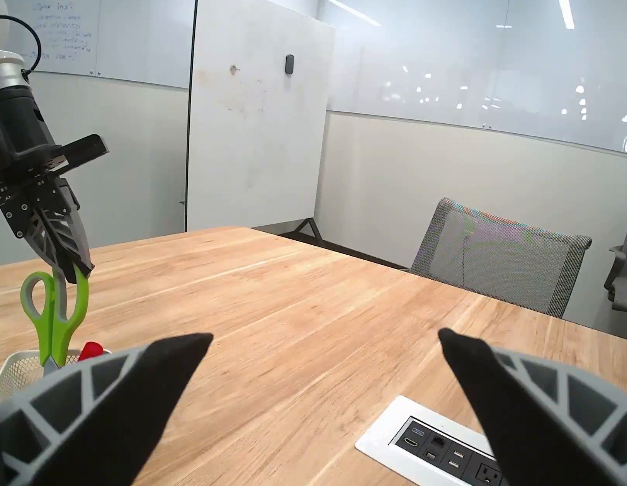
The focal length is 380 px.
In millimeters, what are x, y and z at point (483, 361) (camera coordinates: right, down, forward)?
(41, 28, 87)

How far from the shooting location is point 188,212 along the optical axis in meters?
2.218

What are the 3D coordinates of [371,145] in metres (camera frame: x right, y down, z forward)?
(0.448, -0.763, 2.891)

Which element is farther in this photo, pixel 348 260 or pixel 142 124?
pixel 142 124

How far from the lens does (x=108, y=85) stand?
1.898 metres

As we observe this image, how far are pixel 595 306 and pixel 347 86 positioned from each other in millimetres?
2353

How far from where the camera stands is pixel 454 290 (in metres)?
0.896

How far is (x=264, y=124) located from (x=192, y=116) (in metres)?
0.553

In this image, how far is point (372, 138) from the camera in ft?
9.423

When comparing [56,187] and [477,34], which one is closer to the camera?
[56,187]

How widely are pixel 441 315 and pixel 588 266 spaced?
1934 millimetres

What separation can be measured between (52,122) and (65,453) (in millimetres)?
2194

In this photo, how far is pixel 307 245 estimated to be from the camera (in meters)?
1.096

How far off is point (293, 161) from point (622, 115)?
6.969ft

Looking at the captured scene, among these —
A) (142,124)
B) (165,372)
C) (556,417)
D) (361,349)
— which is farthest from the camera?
(142,124)

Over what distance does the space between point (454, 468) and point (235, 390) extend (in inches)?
10.83

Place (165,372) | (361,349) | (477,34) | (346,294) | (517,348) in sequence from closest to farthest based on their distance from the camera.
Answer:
1. (165,372)
2. (361,349)
3. (517,348)
4. (346,294)
5. (477,34)

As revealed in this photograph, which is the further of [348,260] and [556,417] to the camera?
[348,260]

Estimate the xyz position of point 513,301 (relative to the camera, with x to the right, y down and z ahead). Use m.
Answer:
(0.533, 0.156, 0.962)

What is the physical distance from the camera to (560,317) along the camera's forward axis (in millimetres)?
874

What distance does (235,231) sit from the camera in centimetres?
115.1

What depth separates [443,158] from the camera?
8.406ft

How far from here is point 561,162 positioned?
2106 millimetres
